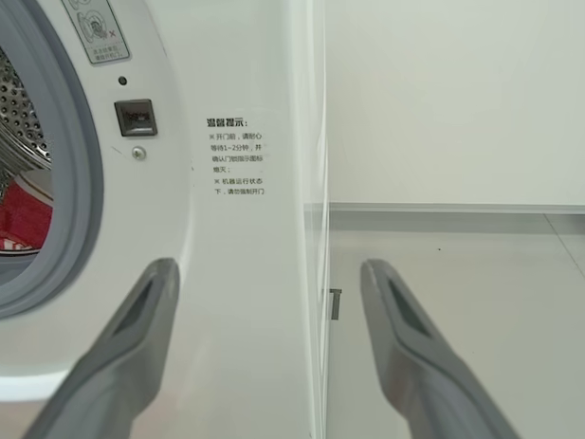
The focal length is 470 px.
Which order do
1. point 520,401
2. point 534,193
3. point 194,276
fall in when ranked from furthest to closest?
point 534,193 > point 520,401 > point 194,276

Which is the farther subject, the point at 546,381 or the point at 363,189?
the point at 363,189

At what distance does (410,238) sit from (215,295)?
0.757m

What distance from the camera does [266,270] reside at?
0.287 metres

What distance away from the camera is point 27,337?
35.8cm

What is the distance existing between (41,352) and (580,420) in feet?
2.087

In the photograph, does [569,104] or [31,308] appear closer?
[31,308]

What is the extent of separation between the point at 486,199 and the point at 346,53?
383 millimetres

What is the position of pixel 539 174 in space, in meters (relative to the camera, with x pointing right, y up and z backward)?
(0.445, 0.079, -0.895)

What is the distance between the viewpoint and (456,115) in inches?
33.74

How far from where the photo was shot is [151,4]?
0.221 m

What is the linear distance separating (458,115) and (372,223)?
29.6 cm

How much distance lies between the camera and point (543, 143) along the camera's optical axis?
868 mm

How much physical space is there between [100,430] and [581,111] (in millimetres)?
949

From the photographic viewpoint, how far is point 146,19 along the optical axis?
0.767 ft

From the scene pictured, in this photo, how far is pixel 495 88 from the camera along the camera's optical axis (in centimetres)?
83.0

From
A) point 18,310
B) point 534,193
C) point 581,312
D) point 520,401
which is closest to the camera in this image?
point 18,310

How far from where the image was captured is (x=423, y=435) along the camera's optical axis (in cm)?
7.8

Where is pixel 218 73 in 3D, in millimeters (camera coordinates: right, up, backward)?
(-37, 71, -232)

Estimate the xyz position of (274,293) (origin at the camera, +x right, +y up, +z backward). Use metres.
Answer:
(-0.012, -0.047, -0.295)

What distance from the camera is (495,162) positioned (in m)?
0.892

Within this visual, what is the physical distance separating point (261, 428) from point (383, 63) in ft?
2.147

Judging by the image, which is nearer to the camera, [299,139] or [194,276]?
[299,139]
